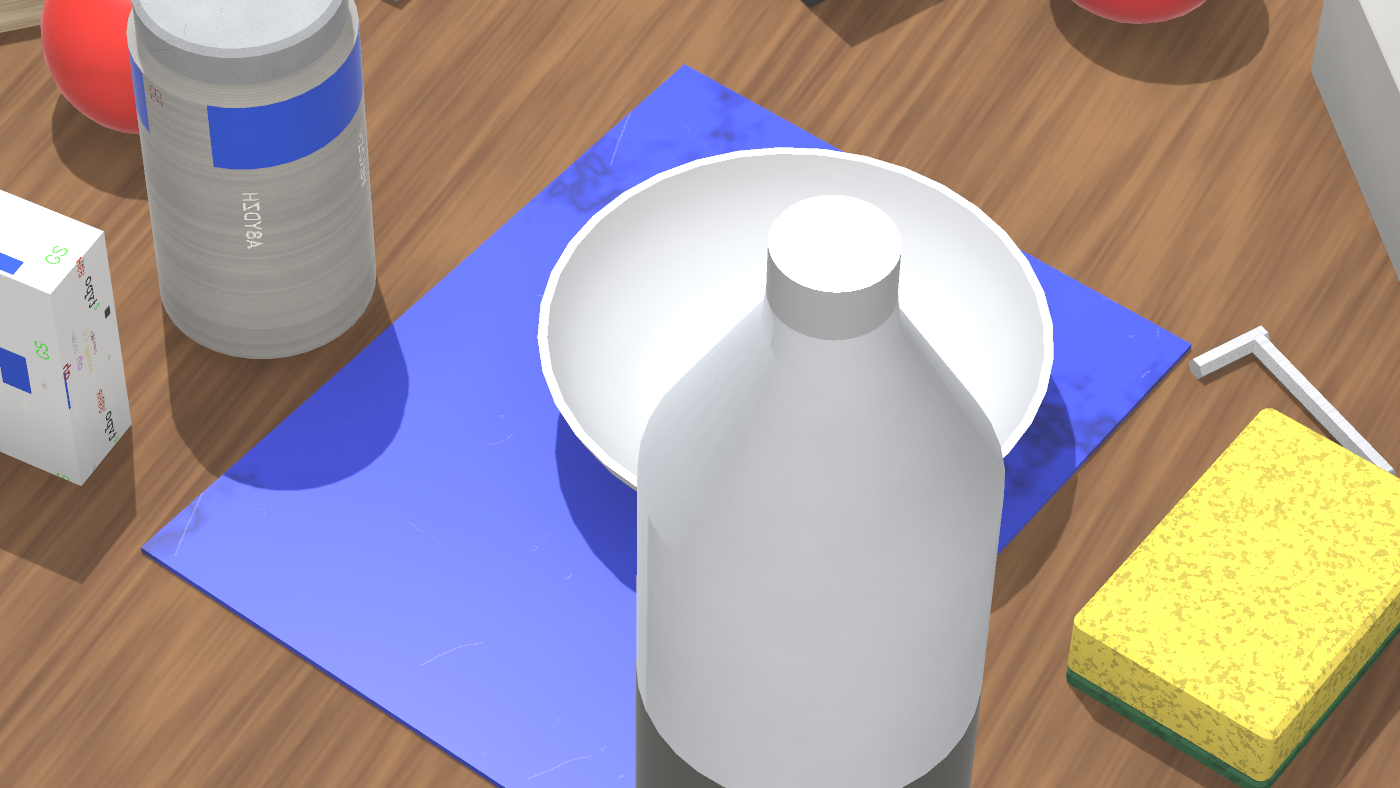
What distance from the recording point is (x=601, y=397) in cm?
123.6

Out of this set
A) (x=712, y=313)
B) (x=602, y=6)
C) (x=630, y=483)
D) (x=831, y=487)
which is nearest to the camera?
(x=831, y=487)

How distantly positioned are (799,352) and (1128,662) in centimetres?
30.6

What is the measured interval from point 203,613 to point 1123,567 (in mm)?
280

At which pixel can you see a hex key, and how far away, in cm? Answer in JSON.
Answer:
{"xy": [1293, 384], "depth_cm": 126.1}

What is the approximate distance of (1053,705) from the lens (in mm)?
1182

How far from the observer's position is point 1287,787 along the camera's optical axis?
1163 mm

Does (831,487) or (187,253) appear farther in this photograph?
(187,253)

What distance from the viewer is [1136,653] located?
1.157 metres

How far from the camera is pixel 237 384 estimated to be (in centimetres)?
126.1

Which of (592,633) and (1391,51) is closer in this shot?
(592,633)

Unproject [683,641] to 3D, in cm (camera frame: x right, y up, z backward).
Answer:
(-0.4, -5.9, -94.1)

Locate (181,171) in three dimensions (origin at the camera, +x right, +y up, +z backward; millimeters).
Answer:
(-159, 68, -1203)

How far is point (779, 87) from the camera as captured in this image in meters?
1.354

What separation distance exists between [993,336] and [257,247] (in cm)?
23.5

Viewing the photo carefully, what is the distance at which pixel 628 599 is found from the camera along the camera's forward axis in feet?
3.946

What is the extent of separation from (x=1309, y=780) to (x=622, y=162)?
12.83 inches

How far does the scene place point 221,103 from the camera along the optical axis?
117.5 centimetres
